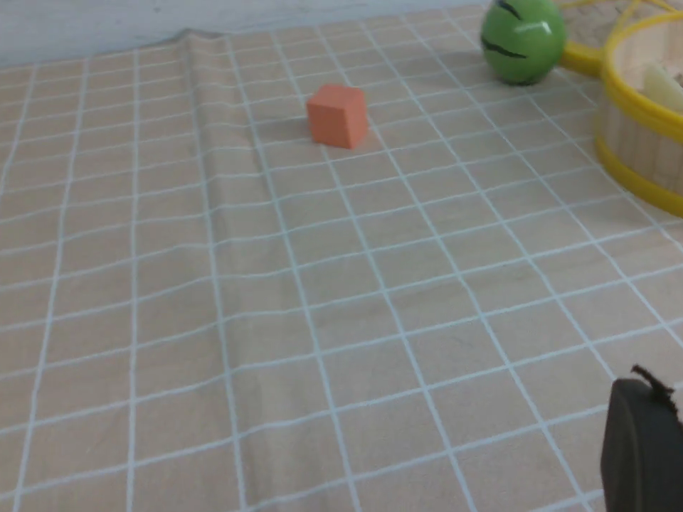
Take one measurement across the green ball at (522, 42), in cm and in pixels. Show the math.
True size: about 7.3 cm
Endpoints: (481, 42), (565, 42)
Apparent size = 565 - 481 = 84 px
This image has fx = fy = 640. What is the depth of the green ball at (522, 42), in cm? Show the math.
Distance = focal length * true size / apparent size = 640 * 7.3 / 84 = 55.6 cm
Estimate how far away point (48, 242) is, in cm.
43.8
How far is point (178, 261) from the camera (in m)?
0.417
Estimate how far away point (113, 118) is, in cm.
57.3
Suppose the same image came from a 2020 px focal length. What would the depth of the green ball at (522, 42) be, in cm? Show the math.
Distance = focal length * true size / apparent size = 2020 * 7.3 / 84 = 175.5 cm
